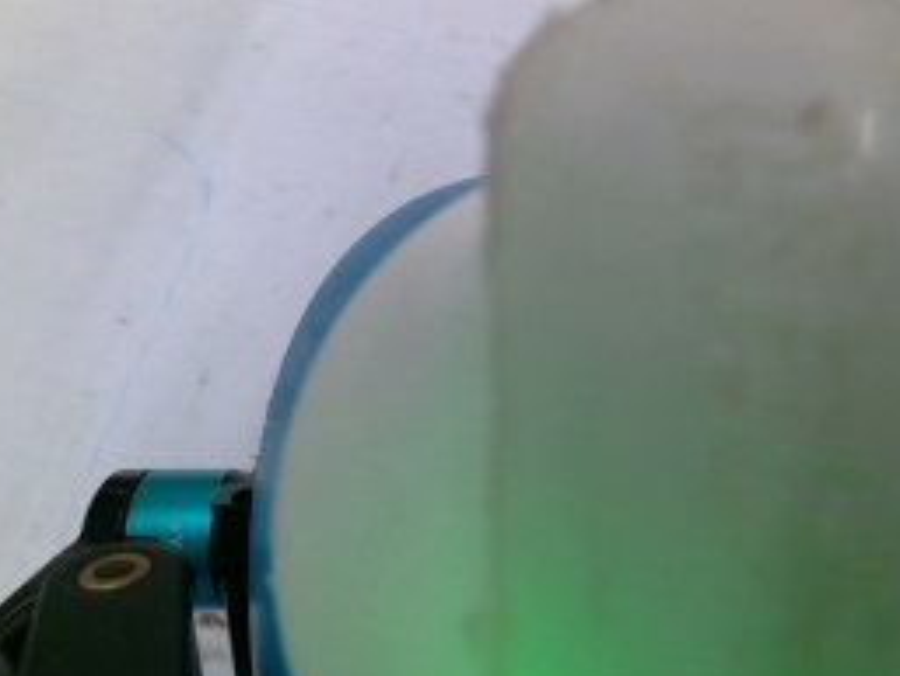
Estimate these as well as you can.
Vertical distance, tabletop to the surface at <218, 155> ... 0 mm
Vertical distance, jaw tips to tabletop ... 147 mm
